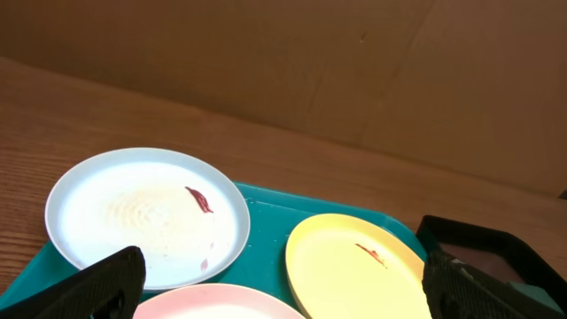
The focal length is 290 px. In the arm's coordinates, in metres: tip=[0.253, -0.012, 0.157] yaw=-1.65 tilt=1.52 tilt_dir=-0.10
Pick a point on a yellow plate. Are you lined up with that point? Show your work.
Yellow plate: at (355, 265)
Going straight down, the gripper lands: below the picture
Gap right in the picture ≈ 0.141 m
Gap up in the picture ≈ 0.167 m
Picture right, in the arm's axes = (cos(yaw), sin(yaw)) = (cos(-1.65), sin(-1.65)) = (-0.079, -0.997)
Picture up, in the arm's axes = (-sin(yaw), cos(yaw)) = (0.997, -0.079)
Move = gap right × picture right + gap up × picture up = 0.141 × (-0.079, -0.997) + 0.167 × (0.997, -0.079) = (0.155, -0.154) m
Goal = tip + move = (0.253, -0.012) + (0.155, -0.154) = (0.408, -0.166) m
Distance to move = √(0.155² + (-0.154)²) = 0.218 m
Lined up (within 0.02 m)? 0.218 ≥ 0.02, so no
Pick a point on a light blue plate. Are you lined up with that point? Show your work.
Light blue plate: at (145, 217)
Going straight down, the gripper lands: below the picture
Gap right in the picture ≈ -0.097 m
Gap up in the picture ≈ 0.161 m
Picture right, in the arm's axes = (cos(yaw), sin(yaw)) = (cos(-1.65), sin(-1.65)) = (-0.079, -0.997)
Picture up, in the arm's axes = (-sin(yaw), cos(yaw)) = (0.997, -0.079)
Move = gap right × picture right + gap up × picture up = -0.097 × (-0.079, -0.997) + 0.161 × (0.997, -0.079) = (0.168, 0.084) m
Goal = tip + move = (0.253, -0.012) + (0.168, 0.084) = (0.421, 0.072) m
Distance to move = √(0.168² + 0.084²) = 0.188 m
Lined up (within 0.02 m)? 0.188 ≥ 0.02, so no
